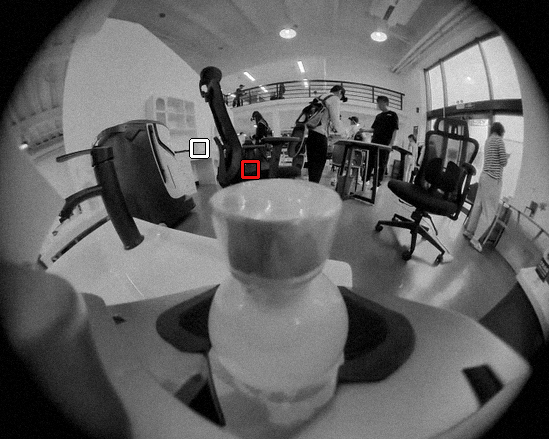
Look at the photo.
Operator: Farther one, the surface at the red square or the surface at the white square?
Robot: surface at the white square
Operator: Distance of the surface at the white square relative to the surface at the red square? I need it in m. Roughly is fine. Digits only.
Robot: 2.5
